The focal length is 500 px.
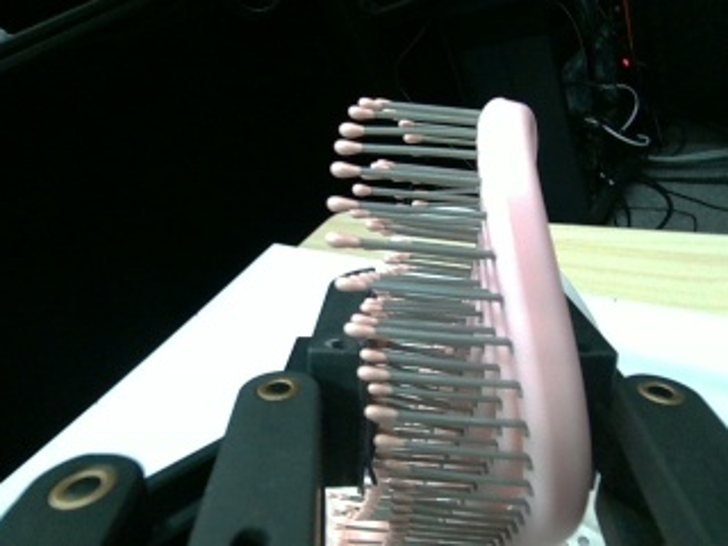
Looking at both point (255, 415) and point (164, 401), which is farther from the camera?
point (164, 401)

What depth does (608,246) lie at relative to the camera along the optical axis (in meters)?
0.350

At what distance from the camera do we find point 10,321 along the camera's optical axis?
2.949 ft

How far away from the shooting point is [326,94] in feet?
4.030

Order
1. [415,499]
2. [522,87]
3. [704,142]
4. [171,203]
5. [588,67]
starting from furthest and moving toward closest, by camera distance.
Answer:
1. [704,142]
2. [588,67]
3. [522,87]
4. [171,203]
5. [415,499]

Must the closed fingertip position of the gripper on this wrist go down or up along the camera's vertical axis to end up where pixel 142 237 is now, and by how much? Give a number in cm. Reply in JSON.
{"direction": "up", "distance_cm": 8.0}

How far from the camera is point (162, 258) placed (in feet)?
3.453

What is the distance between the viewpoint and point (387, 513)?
3.36 inches

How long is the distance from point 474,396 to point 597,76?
1478 mm

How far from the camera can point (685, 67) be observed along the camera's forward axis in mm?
1339

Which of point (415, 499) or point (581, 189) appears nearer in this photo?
point (415, 499)

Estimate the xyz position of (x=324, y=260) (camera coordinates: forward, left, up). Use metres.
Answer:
(0.507, 0.040, 0.013)

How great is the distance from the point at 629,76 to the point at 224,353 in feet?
4.739

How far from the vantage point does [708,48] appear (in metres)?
1.242

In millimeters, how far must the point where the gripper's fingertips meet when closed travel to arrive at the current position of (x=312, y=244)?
464

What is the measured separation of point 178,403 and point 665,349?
36.9cm

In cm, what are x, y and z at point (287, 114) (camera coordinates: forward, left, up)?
(117.7, 17.9, 37.4)

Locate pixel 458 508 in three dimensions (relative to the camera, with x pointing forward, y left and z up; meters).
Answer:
(0.078, -0.015, -0.038)

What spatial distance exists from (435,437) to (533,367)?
20mm

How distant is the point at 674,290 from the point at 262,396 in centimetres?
30.6

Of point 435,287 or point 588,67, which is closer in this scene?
point 435,287

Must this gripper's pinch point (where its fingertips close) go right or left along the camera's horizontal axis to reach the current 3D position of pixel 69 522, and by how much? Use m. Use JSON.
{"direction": "left", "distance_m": 0.045}

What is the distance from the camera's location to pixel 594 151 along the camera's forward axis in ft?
4.229

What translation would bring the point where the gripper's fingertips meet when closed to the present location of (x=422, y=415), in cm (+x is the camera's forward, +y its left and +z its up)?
(-3.7, 0.6, -1.3)

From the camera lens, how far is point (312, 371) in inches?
3.13

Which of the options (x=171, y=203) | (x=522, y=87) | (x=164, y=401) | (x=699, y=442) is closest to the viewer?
(x=699, y=442)

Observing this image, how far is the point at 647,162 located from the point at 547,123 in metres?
0.483
